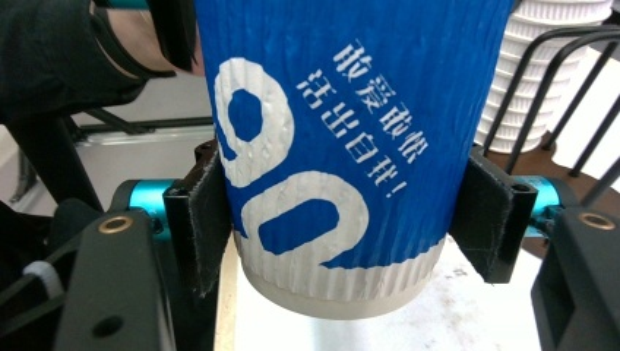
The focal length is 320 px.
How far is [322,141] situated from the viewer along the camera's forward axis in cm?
6.6

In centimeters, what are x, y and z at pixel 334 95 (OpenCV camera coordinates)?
(0.5, -1.5, 6.2)

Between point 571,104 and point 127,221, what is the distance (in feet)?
1.134

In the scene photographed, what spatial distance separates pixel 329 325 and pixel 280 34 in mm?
195

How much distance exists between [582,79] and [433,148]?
1.647 feet

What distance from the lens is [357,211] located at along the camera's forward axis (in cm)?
7.3

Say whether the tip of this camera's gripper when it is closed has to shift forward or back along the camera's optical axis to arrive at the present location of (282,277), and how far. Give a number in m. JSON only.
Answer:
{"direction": "back", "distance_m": 0.026}

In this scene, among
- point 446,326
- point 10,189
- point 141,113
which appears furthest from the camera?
point 141,113

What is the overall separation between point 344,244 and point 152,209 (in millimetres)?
50

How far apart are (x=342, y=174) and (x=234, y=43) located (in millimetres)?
35

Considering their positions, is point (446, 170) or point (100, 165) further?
point (100, 165)

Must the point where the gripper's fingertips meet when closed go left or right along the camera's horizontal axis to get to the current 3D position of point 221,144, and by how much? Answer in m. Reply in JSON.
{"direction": "left", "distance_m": 0.031}

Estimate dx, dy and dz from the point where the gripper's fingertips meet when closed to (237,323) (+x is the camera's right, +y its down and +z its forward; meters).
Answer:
(-0.057, 0.093, 0.099)

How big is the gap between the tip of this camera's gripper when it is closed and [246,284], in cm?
15.1

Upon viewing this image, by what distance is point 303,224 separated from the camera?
0.252 ft

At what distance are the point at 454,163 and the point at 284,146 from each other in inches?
1.58

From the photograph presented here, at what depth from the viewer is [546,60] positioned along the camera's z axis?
245mm

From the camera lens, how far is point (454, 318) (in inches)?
8.12

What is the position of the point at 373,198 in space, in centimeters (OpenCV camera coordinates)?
(1.4, 0.5, 7.2)

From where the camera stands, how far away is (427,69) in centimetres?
6.0

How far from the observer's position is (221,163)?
89 millimetres

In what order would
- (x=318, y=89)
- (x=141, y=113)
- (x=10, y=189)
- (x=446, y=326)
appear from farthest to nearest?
1. (x=141, y=113)
2. (x=10, y=189)
3. (x=446, y=326)
4. (x=318, y=89)

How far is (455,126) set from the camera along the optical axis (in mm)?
69

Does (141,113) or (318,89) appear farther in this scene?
(141,113)

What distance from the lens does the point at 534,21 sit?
0.754 ft

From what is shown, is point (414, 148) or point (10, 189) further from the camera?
point (10, 189)

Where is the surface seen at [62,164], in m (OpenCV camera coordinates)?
(-0.289, -0.012, 0.367)
